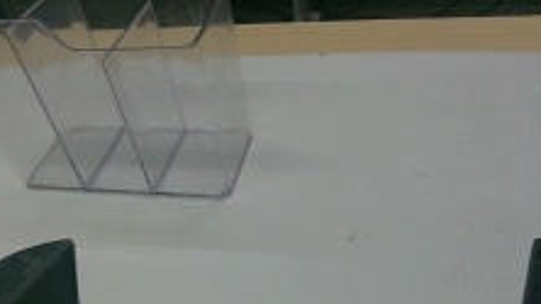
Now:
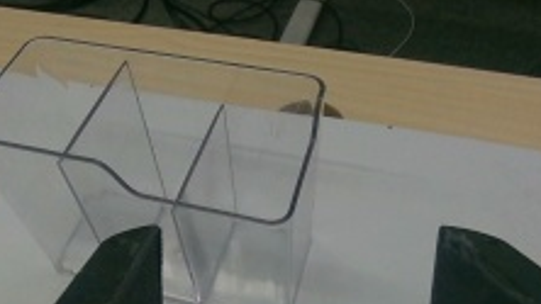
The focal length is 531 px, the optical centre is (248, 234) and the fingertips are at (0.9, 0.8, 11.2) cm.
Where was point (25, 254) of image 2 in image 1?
[1, 180]
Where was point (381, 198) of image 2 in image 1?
[317, 102]
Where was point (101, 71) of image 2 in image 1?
out of view
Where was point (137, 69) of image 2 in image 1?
out of view
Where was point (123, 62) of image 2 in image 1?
out of view
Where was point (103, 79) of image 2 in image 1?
out of view
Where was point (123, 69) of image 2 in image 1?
out of view
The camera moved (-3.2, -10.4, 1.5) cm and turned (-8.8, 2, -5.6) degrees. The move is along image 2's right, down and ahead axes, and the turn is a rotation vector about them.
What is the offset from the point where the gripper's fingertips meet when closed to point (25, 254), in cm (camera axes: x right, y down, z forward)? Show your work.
Same point in image 1: (1, 180)
Lens distortion: small
With the camera's turn undone = (1, 180) rotated by (8.8, -2, 5.6) degrees = (-19, 68)
Disparity in y = 68 - 254 = -186 px
Pixels from centre = 68 - 234 = -166 px
Depth = (focal length * move down - pixels from centre * move ahead) / disparity = (531 * (-10.4) - (-166) * 1.5) / (-186) = (-5522.4 - (-249)) / (-186) = -5273.4 / (-186) = 28.4 cm
Right of the camera = (x - centre x) * depth / focal length = (25 - 248) * 28.4 / 531 = -11.9 cm
Down from the camera = (y - centre y) * depth / focal length = (254 - 234) * 28.4 / 531 = 1.1 cm
Offset = (right, down, depth) - fingertips = (-11.9, 1.1, 28.4) - (0.9, 0.8, 11.2) = (-12.8, 0.3, 17.2) cm
Between the fingers? no
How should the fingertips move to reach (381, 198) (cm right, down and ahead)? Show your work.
Same point in image 1: (317, 102)
Lens distortion: small
With the camera's turn undone = (317, 102) rotated by (8.8, -2, 5.6) degrees = (318, 19)
Disparity in y = 19 - 198 = -179 px
Pixels from centre = 19 - 234 = -215 px
Depth = (focal length * move down - pixels from centre * move ahead) / disparity = (531 * (-10.4) - (-215) * 1.5) / (-179) = (-5522.4 - (-322.5)) / (-179) = -5199.9 / (-179) = 29.0 cm
Right of the camera = (x - centre x) * depth / focal length = (381 - 248) * 29.0 / 531 = 7.3 cm
Down from the camera = (y - centre y) * depth / focal length = (198 - 234) * 29.0 / 531 = -2.0 cm
Offset = (right, down, depth) - fingertips = (7.3, -2.0, 29.0) - (0.9, 0.8, 11.2) = (6.4, -2.8, 17.8) cm
Between the fingers? no
